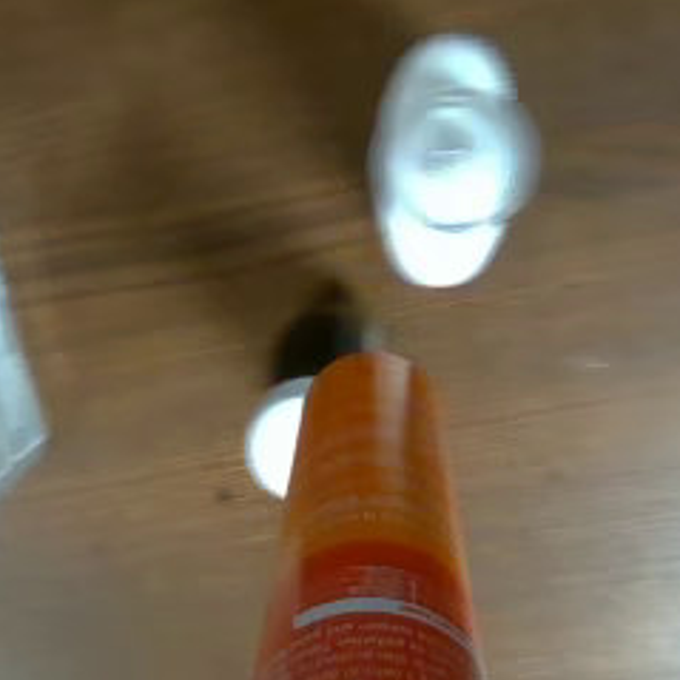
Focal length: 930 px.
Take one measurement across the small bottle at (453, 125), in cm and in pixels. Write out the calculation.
True span ≈ 6.1 cm
Edge pixels: (453, 35), (453, 285)
Span in the image = 285 - 35 = 250 px
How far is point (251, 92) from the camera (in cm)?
31.9
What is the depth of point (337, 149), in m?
0.32
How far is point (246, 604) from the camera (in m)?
0.38
